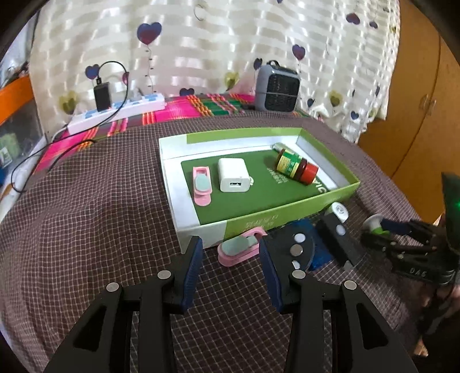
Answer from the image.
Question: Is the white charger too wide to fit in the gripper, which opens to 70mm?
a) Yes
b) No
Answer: b

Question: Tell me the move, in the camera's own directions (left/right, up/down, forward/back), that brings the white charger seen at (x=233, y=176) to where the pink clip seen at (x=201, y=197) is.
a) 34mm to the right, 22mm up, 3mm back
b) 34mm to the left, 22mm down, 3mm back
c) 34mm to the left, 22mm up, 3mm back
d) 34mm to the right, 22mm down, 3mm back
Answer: b

